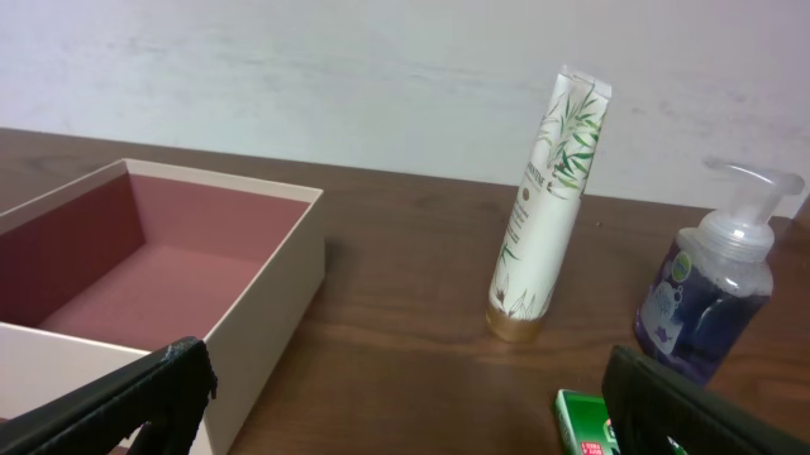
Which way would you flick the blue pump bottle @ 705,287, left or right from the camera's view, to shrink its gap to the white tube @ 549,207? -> Left.
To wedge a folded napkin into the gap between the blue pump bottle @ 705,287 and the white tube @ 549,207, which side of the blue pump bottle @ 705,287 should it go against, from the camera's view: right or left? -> Left.
